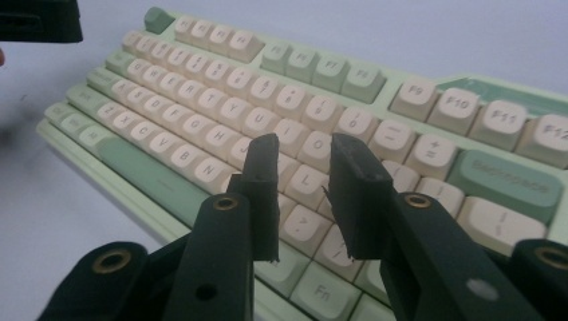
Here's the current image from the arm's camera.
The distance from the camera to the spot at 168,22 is 23.4 cm.
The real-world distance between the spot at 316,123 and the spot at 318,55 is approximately 4.6 cm.
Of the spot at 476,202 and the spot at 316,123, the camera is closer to the spot at 476,202.
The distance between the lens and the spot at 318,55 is 16.7 cm.
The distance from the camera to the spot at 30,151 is 22.5 cm.
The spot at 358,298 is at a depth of 10.7 cm.
